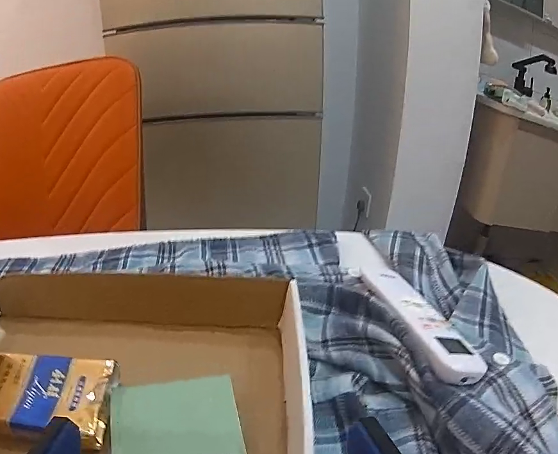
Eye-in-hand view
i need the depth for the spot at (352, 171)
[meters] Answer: 1.546 meters
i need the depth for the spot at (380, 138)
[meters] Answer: 1.243 meters
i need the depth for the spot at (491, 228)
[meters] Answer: 1.726 meters
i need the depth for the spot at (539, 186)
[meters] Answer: 1.174 meters
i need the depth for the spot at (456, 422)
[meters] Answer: 0.176 meters
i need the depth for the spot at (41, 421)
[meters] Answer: 0.157 meters
